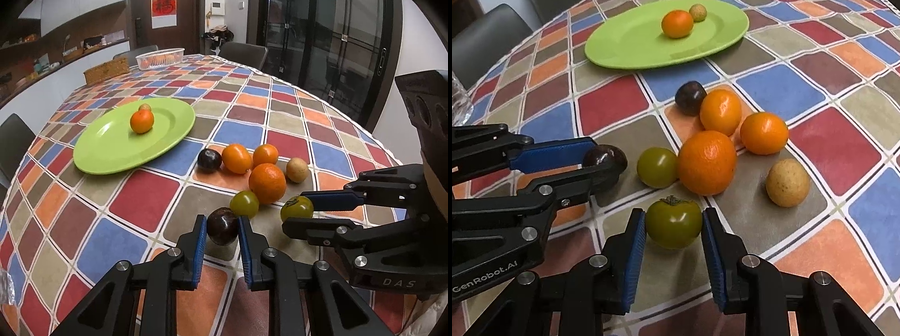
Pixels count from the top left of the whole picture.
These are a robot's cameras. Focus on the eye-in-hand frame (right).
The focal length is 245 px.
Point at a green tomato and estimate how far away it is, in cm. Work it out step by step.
Position in the image: (657, 167)
Endpoints: (657, 146), (657, 189)
Apparent size = 189 − 146 = 43 px
Real size ≈ 2.8 cm
Distance = focal length × real size / apparent size = 245 × 2.8 / 43 = 16.0 cm
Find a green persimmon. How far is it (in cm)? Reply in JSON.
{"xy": [673, 223], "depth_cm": 10.9}
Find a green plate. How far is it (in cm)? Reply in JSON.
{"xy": [630, 50], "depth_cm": 29.1}
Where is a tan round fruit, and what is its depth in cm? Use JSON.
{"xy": [787, 182], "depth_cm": 12.8}
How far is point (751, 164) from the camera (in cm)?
16.6
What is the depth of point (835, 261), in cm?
11.3
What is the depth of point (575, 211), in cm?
16.6
